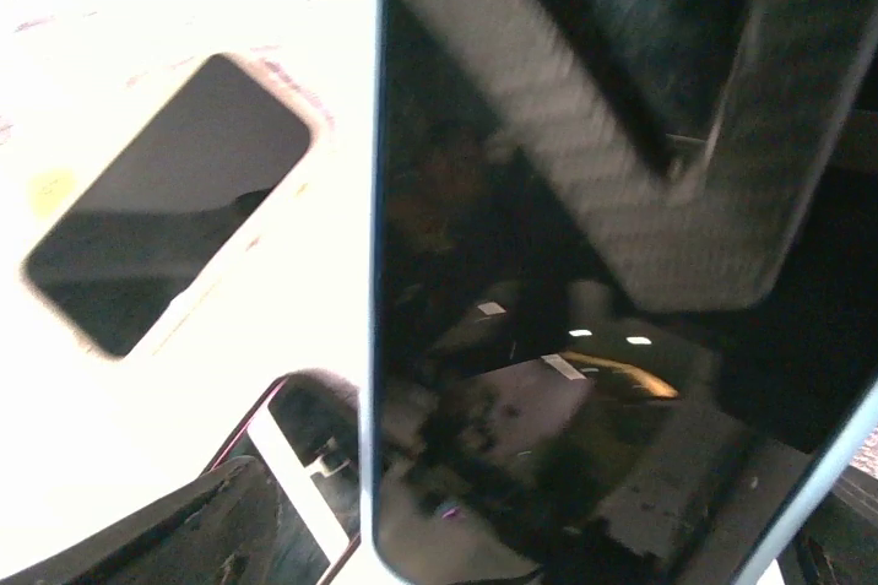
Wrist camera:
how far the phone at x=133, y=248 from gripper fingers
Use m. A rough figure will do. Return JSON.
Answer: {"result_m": 0.24}
